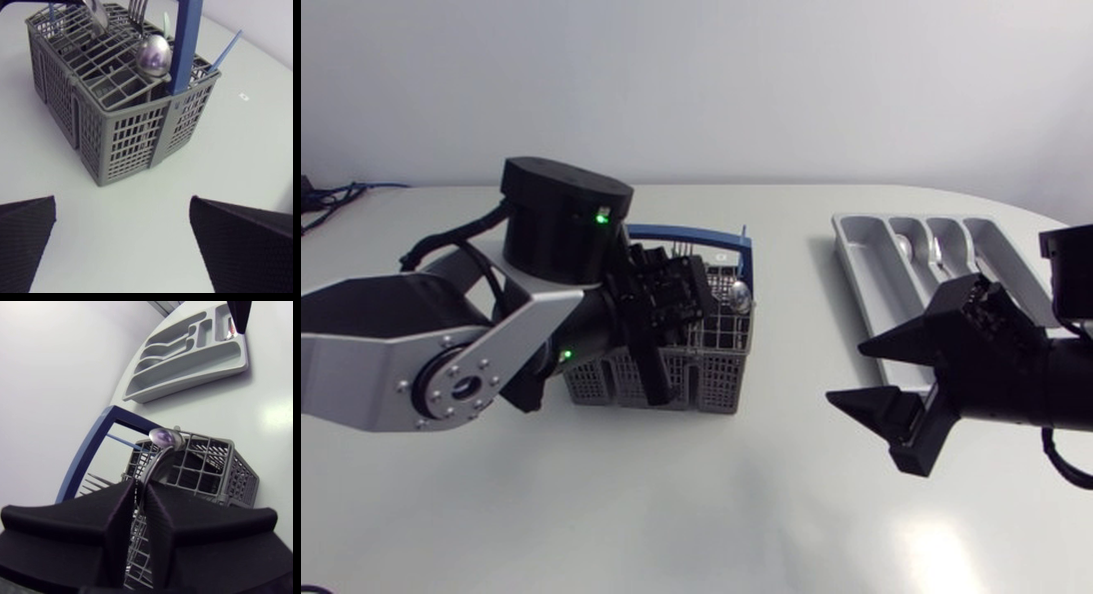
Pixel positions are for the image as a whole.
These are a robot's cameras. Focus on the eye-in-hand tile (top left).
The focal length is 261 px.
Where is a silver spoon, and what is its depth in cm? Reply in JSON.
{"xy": [153, 54], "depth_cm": 19.6}
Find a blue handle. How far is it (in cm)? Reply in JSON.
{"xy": [179, 0], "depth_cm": 17.5}
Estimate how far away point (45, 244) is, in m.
0.094
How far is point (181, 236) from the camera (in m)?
0.261
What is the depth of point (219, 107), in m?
0.418
